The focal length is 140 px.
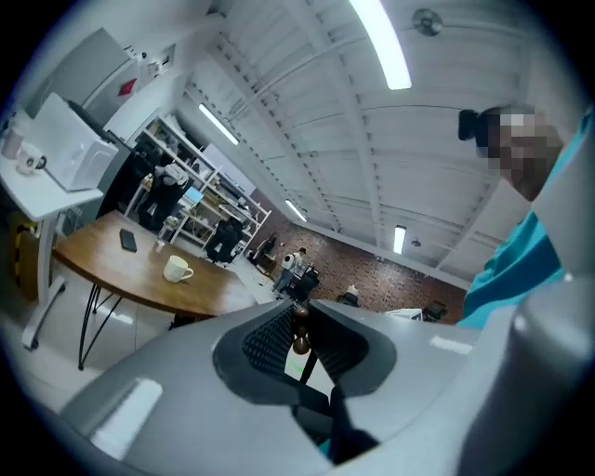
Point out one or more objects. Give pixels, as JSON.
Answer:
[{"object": "mug", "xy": [177, 271]}]

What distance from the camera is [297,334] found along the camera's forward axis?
0.092 meters
